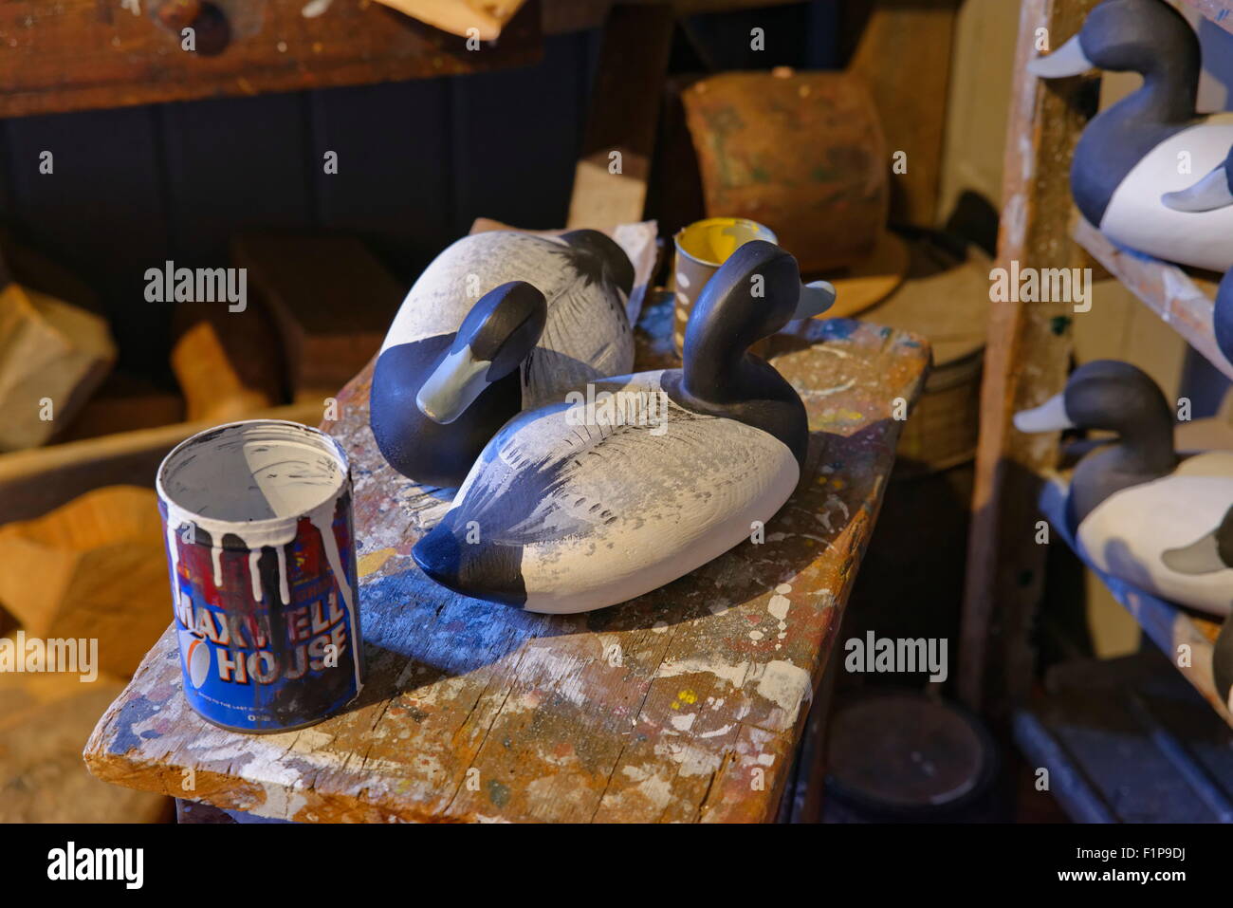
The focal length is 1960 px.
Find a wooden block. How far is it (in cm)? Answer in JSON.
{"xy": [793, 159], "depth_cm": 160.2}
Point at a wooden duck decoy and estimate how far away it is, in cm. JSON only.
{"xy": [637, 471], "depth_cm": 101.2}
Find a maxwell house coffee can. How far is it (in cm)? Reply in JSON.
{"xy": [263, 575], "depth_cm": 91.3}
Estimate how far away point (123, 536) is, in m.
1.539
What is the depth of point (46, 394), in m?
1.522
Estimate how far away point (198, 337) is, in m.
1.704
